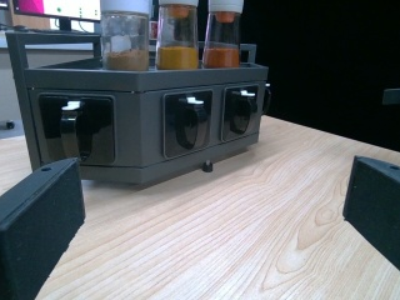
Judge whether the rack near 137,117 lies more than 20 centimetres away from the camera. yep
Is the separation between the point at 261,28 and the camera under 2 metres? yep
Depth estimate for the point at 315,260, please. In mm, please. 280 millimetres
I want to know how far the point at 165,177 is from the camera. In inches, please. 16.4 inches
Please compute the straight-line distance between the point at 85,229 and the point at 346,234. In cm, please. 30.0 centimetres
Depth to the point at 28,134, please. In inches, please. 13.0 inches
